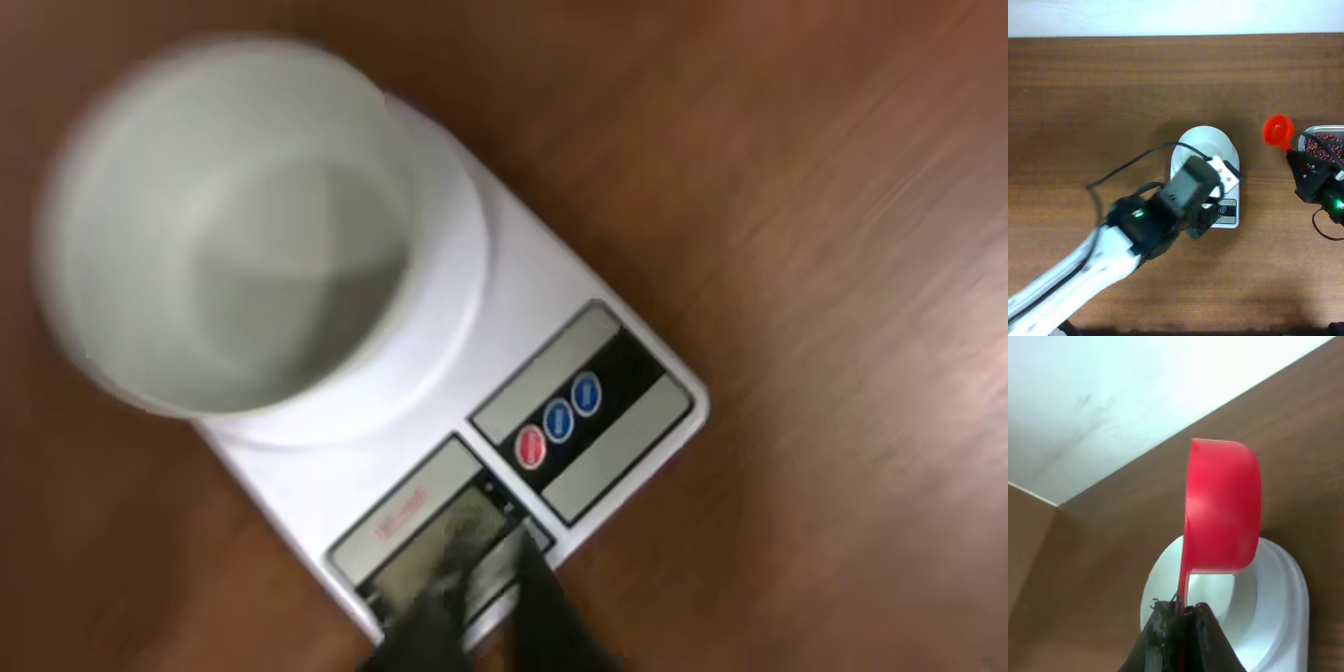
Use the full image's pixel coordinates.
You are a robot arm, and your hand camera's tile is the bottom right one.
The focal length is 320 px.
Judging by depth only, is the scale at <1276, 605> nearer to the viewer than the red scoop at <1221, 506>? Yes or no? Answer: no
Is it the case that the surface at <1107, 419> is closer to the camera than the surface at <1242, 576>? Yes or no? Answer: no
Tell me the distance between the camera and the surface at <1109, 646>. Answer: roughly 489 mm
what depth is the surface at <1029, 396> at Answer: roughly 681 mm
